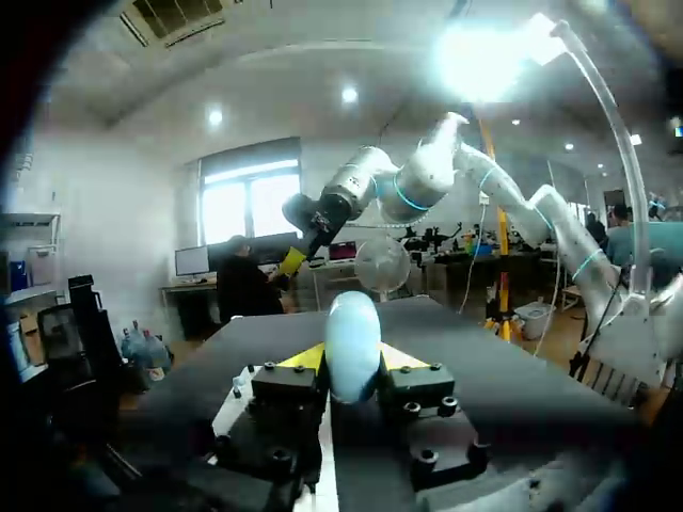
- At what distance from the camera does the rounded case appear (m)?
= 0.093
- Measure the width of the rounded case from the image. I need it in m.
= 0.025
